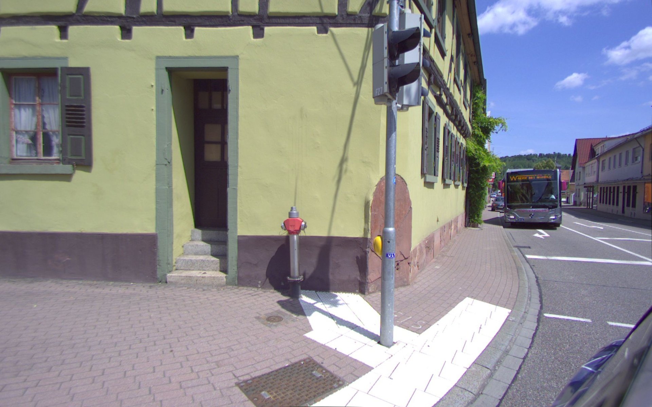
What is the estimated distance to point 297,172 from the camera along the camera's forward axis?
16.2 feet

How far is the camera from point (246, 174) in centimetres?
495

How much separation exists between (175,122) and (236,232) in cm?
194

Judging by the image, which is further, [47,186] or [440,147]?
[440,147]

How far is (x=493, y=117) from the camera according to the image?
50.1 ft

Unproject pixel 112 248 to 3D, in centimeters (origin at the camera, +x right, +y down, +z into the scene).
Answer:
(-312, 70, 504)

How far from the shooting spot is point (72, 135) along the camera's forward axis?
5.01 metres

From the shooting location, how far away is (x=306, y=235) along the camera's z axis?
4903 millimetres

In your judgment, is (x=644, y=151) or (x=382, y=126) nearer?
(x=382, y=126)

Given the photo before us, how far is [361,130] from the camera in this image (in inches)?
192

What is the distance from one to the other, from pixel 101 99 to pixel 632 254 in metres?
12.6

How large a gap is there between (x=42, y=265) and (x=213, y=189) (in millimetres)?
2719

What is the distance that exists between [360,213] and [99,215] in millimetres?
3909

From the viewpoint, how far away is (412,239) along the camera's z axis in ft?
18.2

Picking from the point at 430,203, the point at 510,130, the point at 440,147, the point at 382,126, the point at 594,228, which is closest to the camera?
the point at 382,126

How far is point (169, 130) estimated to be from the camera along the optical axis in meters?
5.04

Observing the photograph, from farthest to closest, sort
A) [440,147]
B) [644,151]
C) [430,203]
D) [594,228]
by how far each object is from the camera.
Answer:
1. [644,151]
2. [594,228]
3. [440,147]
4. [430,203]

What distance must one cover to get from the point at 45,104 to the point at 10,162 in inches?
40.8

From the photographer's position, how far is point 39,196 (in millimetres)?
5088

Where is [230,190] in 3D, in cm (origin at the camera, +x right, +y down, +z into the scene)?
(-134, -14, 495)

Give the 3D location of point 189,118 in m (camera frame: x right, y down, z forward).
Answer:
(-2.25, -1.34, 5.77)

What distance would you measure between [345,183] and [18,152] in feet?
17.0

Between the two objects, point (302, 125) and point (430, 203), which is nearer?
point (302, 125)
